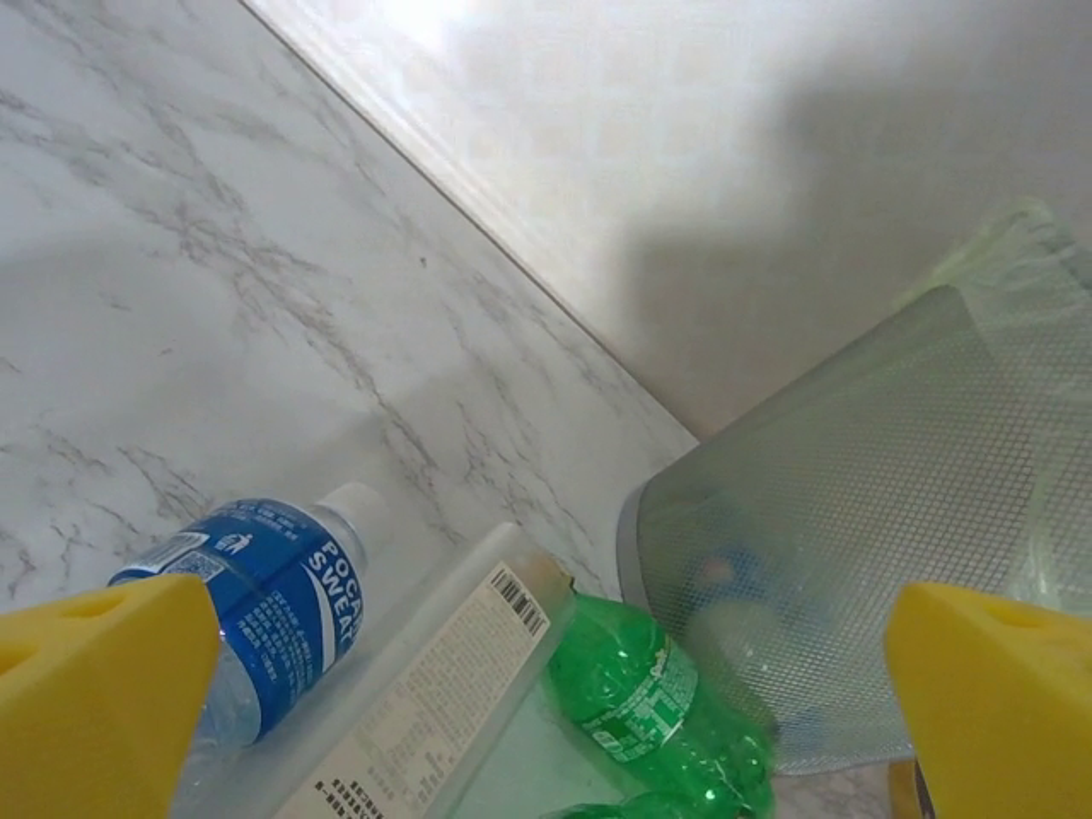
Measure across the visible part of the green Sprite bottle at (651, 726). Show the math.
Real size ≈ 5.3 cm
Edges: (617, 761), (699, 679)
Size in pixels = √((699 − 617)² + (761 − 679)²) = 116 px
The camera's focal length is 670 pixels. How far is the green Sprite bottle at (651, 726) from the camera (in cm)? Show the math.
Distance = focal length × real size / size in pixels = 670 × 5.3 / 116 = 30.6 cm
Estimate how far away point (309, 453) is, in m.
0.300
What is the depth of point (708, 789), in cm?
30.1
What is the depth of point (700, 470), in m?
0.421
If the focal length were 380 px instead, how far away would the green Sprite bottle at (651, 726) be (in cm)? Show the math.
Distance = focal length × real size / size in pixels = 380 × 5.3 / 116 = 17.4 cm
